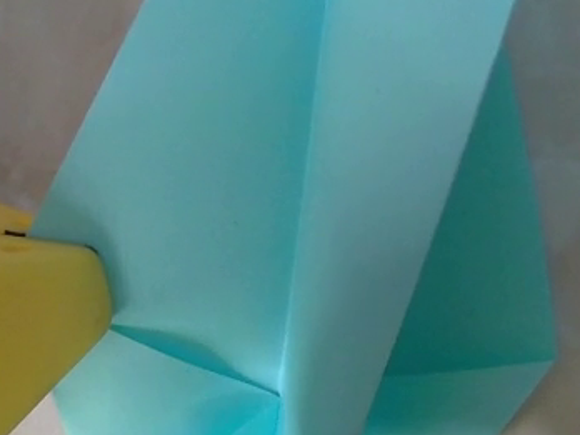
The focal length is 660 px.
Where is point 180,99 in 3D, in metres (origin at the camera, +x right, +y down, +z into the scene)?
(-0.017, -0.019, 0.105)

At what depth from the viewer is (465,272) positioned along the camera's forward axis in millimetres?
106

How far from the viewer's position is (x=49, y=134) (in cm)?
17.0

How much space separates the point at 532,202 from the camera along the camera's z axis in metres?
0.10

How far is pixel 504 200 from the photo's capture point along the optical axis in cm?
10.4

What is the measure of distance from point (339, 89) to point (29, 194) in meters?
0.11

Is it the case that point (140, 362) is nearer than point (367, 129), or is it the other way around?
point (367, 129)

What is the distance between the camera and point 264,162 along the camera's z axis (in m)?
0.11

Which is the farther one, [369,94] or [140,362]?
[140,362]

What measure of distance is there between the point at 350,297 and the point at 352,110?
0.088ft

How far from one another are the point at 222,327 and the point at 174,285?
0.037ft

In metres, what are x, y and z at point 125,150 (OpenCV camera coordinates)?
(-0.027, -0.011, 0.108)

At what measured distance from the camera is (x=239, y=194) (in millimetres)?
109

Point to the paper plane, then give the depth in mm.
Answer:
[305, 170], 105 mm

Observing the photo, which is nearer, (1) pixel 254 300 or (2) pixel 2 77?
(1) pixel 254 300

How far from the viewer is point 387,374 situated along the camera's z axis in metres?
0.11

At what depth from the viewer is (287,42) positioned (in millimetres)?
101
